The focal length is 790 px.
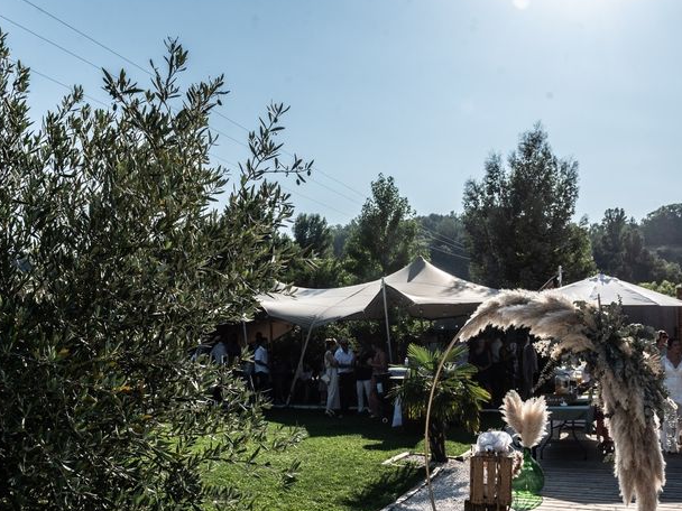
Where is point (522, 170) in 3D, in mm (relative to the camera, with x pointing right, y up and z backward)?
(8940, 4179, -38857)

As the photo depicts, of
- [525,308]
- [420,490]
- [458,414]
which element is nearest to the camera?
[525,308]

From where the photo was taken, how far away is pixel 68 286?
3310mm

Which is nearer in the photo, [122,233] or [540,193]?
[122,233]

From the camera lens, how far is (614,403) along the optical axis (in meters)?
5.56

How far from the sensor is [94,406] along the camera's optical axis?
3053 mm

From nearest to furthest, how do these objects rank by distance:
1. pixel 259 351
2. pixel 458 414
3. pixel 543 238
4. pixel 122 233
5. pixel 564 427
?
pixel 122 233 → pixel 458 414 → pixel 564 427 → pixel 259 351 → pixel 543 238

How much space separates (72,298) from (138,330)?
32 cm

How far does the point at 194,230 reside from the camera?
3.66 metres

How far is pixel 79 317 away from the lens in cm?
333

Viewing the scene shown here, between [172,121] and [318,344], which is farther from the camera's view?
[318,344]

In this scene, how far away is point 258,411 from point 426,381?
8.44m

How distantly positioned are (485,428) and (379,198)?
3143 centimetres

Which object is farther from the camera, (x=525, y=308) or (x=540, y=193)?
(x=540, y=193)

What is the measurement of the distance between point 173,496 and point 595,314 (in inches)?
138

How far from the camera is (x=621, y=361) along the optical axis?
5568 mm

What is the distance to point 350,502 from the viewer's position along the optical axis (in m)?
9.12

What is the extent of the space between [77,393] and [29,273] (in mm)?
599

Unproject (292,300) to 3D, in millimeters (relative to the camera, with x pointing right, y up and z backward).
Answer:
(-1264, -1177, -20431)

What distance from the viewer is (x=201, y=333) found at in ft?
12.6

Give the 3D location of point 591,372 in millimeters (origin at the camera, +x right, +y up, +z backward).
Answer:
(1829, -855, -5745)

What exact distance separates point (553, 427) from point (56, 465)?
12.2 metres

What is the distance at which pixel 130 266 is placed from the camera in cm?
332
